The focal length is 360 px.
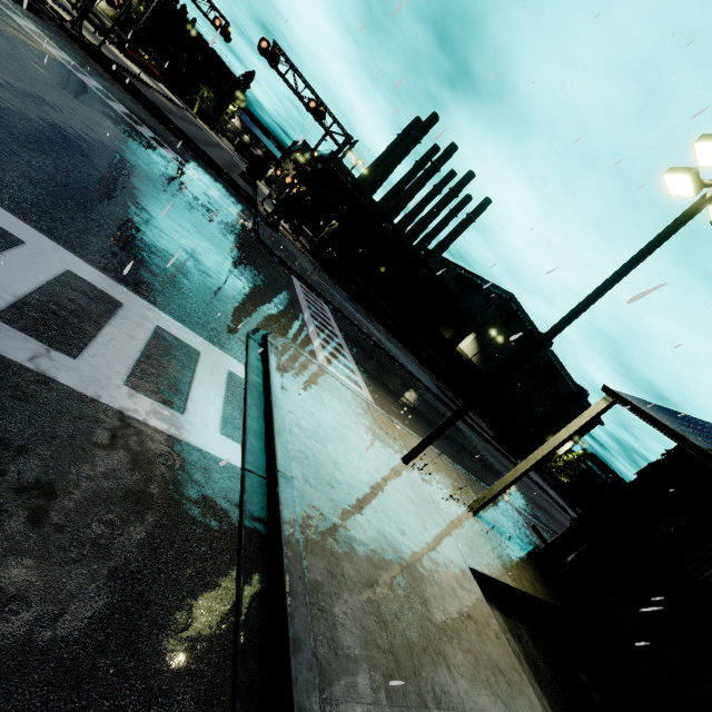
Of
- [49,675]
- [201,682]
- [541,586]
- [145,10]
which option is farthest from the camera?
[145,10]

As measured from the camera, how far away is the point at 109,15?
4703 centimetres

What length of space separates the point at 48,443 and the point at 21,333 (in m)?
1.50

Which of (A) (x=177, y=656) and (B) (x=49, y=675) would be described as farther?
(A) (x=177, y=656)

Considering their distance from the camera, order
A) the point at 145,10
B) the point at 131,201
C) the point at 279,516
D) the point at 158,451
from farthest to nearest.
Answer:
the point at 145,10 > the point at 131,201 > the point at 279,516 > the point at 158,451

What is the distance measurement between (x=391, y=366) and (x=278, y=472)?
59.8 feet

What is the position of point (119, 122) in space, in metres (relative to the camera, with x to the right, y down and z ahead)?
(-10.30, -10.15, 15.51)

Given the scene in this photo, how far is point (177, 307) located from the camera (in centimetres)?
706

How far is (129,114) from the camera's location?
747 inches

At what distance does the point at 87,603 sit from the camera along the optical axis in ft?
8.62

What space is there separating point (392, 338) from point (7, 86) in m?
30.2

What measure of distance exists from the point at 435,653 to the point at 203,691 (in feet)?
10.9

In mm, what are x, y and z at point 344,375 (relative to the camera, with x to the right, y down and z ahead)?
(-419, 698, 12758)

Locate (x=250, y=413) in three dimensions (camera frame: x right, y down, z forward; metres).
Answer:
(-1.80, 0.98, 6.09)

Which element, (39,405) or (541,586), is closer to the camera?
(39,405)

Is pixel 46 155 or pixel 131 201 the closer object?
pixel 46 155

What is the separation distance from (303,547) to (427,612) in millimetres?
2480

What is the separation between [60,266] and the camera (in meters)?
5.27

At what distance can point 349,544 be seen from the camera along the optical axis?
16.8 ft

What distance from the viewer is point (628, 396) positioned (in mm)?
10188

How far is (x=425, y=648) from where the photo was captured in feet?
15.4

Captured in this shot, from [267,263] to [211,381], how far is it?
12.5 metres

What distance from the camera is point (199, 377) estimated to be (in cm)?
585
